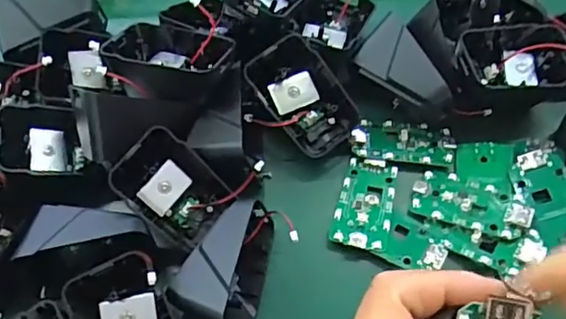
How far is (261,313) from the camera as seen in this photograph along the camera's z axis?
318 millimetres

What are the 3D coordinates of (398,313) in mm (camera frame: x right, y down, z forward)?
(37, 50, 180)

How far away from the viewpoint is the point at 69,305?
27.0 cm

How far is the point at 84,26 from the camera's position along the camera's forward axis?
36.3cm

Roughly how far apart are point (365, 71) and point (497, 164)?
96mm

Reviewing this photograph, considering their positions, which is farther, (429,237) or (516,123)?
(516,123)

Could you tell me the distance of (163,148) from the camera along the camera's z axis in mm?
315

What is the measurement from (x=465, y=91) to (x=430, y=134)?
0.039m

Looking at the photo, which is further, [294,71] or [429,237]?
[294,71]

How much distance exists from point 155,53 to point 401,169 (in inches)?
6.43

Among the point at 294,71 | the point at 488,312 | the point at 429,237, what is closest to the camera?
the point at 488,312

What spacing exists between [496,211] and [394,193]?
57mm

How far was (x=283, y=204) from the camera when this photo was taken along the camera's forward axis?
34.5 centimetres

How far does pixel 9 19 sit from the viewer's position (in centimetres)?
35.7

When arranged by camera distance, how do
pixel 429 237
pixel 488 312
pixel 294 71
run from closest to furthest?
1. pixel 488 312
2. pixel 429 237
3. pixel 294 71

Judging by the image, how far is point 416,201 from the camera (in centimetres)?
32.6

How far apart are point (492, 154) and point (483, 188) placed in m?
0.026

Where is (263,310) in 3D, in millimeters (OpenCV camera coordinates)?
(-11, 86, 319)

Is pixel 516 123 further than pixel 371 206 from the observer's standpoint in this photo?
Yes

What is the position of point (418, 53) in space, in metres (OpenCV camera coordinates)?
(0.080, -0.062, 0.329)

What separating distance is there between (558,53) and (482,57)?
0.149ft

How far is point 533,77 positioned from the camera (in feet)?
1.112

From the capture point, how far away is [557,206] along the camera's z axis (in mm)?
308
